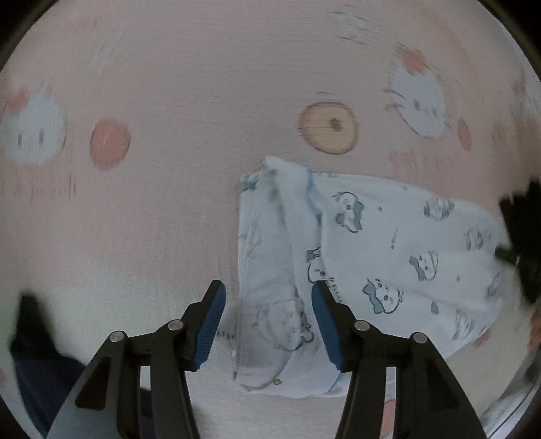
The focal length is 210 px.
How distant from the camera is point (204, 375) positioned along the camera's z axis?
0.465 feet

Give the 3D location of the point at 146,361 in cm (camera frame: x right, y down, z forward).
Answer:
(-5.0, 5.4, 6.1)

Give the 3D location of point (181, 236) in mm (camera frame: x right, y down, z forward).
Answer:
(-78, 7, 174)

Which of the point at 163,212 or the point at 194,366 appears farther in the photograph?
the point at 163,212

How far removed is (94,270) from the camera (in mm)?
162

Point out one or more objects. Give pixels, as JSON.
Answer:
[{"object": "pink cat-print bedsheet", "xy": [203, 84]}, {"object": "dark blue cloth", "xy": [37, 358]}, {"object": "small white garment", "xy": [355, 257]}]

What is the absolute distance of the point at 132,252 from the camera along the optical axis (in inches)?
6.64

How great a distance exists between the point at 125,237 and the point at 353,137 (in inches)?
9.96

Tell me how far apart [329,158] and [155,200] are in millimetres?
172

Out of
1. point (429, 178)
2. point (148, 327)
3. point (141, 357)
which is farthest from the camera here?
point (429, 178)

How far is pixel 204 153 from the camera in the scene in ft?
0.589

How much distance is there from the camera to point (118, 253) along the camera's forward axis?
6.59 inches

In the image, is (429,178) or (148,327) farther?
(429,178)

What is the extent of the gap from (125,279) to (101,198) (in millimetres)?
90

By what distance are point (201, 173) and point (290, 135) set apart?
0.091 m

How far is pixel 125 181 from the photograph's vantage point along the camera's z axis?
6.71 inches

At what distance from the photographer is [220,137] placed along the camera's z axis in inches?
7.06

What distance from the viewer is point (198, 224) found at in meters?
0.177
